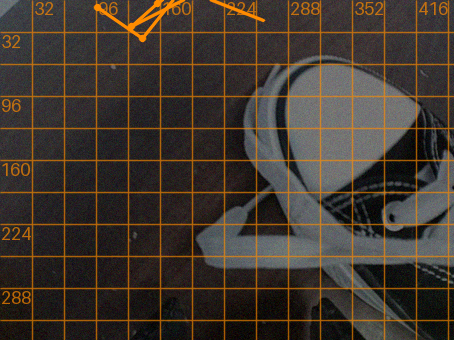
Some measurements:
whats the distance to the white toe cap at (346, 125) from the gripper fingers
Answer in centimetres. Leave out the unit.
7.9
